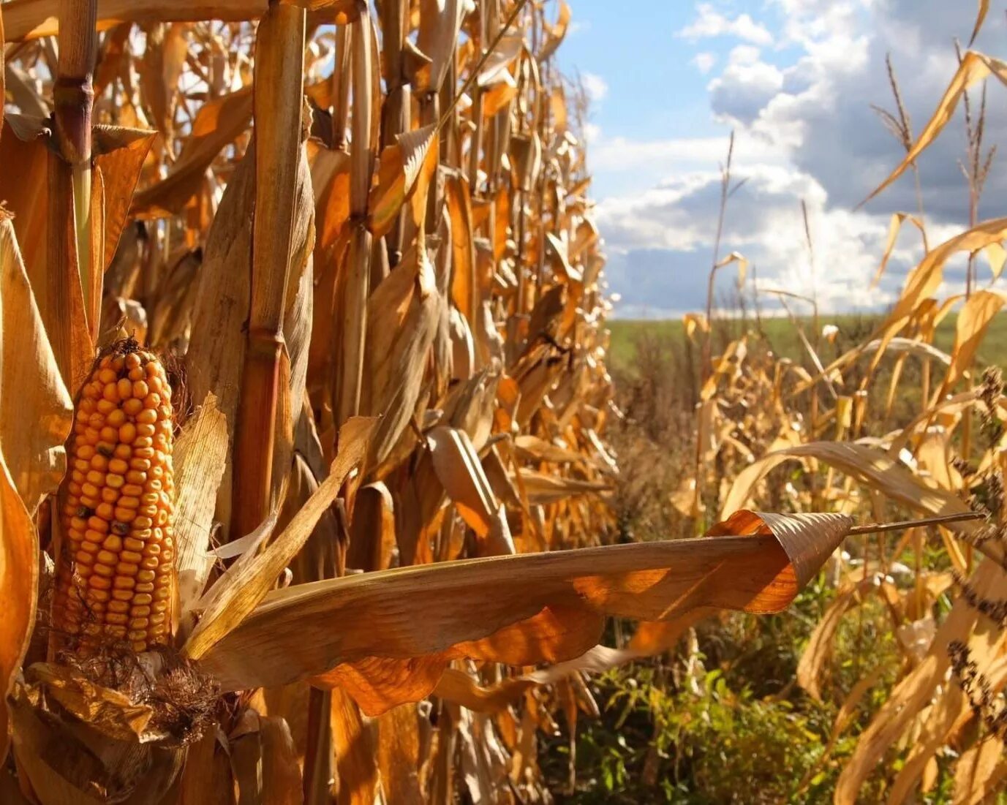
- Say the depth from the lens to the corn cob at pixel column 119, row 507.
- Approximately 70.6 centimetres
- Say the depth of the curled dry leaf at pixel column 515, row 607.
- Approximately 77.4 centimetres
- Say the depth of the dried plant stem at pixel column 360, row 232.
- Approximately 101.6 centimetres
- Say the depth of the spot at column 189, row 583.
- Approximately 76.0 centimetres
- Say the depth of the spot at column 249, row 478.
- Approximately 81.5 centimetres
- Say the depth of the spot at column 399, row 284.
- Approximately 107.0 centimetres
